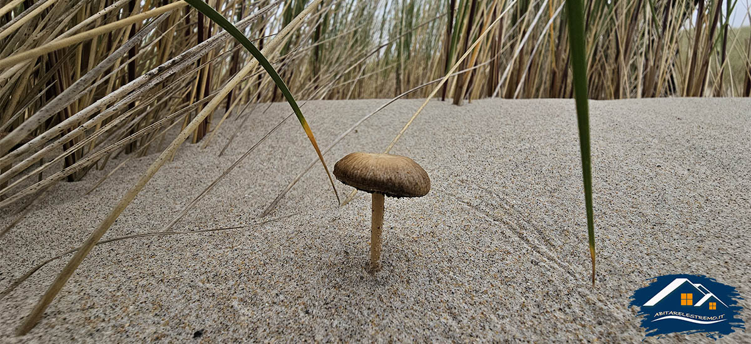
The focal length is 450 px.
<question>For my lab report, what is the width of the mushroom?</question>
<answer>38 mm</answer>
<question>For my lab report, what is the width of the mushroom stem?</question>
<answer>4 mm</answer>
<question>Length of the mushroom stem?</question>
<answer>35 mm</answer>
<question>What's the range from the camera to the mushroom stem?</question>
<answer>196 mm</answer>
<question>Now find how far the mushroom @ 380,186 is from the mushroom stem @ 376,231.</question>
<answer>31 mm</answer>
